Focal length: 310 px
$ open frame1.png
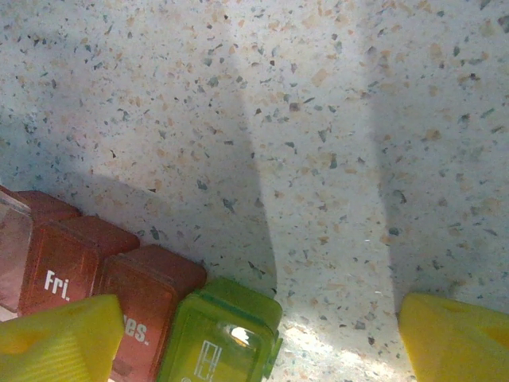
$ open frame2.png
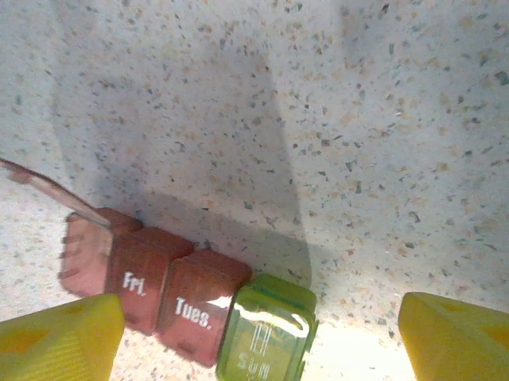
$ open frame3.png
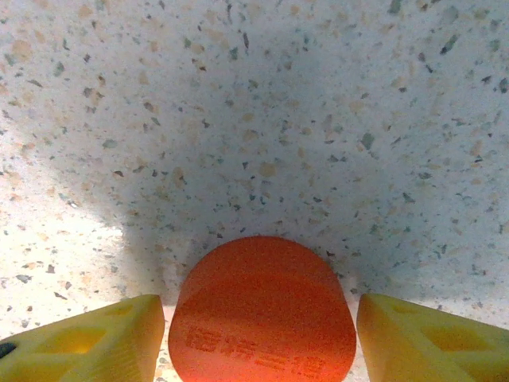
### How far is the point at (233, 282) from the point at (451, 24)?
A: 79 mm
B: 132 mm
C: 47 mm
A: 79 mm

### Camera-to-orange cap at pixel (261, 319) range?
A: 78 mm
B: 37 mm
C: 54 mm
A: 78 mm

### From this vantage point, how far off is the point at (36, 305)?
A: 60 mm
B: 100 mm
B: 100 mm

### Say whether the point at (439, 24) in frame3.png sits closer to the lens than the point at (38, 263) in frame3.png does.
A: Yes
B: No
A: Yes

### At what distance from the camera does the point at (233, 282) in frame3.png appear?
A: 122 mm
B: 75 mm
B: 75 mm

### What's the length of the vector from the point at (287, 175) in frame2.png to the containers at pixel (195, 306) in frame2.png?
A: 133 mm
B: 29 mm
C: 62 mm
C: 62 mm

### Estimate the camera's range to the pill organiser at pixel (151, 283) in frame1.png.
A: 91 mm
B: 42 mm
A: 91 mm

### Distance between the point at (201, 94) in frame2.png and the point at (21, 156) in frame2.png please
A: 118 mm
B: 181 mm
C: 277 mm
A: 118 mm

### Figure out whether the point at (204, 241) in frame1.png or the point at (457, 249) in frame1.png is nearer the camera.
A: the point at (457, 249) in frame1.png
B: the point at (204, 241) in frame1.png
A: the point at (457, 249) in frame1.png

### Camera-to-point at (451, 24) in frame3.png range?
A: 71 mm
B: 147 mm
A: 71 mm

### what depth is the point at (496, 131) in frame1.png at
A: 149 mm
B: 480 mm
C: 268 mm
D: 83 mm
D: 83 mm

